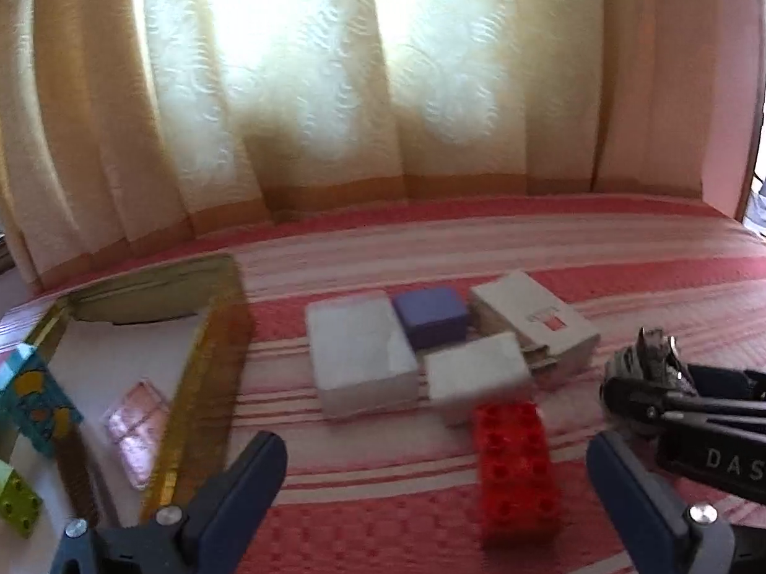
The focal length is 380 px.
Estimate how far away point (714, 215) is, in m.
0.460
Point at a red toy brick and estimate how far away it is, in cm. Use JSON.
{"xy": [519, 495], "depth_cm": 13.2}
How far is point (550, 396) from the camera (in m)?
0.195
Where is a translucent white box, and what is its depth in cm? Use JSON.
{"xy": [365, 364], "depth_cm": 18.6}
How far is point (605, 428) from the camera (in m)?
0.177
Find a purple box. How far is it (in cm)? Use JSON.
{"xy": [433, 316], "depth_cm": 22.3}
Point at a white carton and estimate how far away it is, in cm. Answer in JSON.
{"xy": [557, 339], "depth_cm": 19.4}
